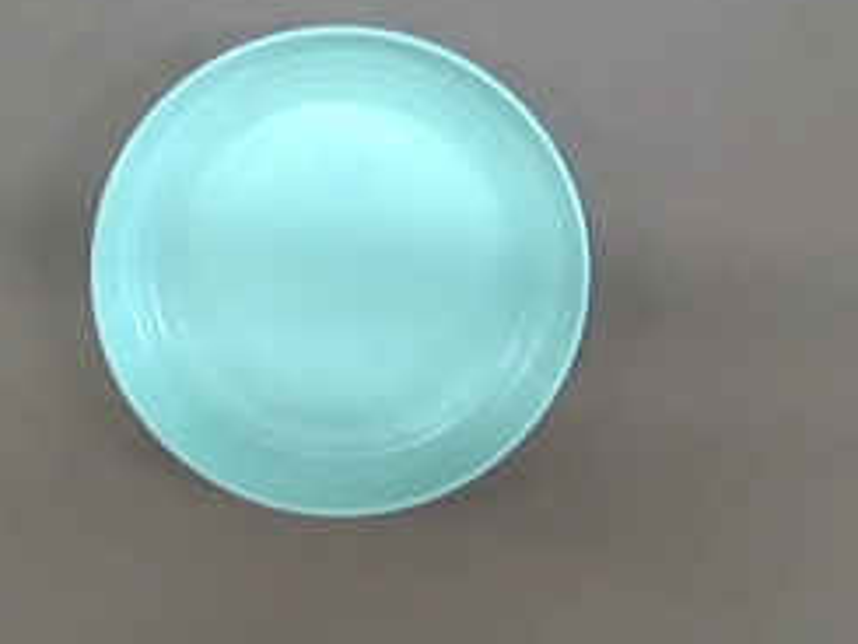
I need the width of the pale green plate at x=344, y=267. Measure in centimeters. Looks like 20.0 cm.
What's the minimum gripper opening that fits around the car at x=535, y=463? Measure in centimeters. I can't see the car here.
